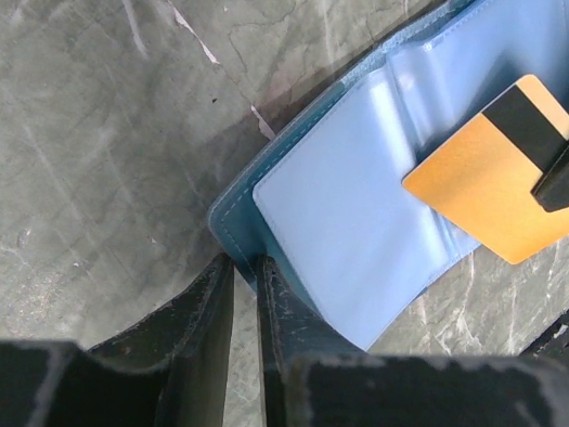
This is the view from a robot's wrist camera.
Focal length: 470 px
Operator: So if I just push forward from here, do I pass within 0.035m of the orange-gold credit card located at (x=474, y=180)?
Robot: No.
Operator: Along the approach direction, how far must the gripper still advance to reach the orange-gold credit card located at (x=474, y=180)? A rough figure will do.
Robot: 0.03m.
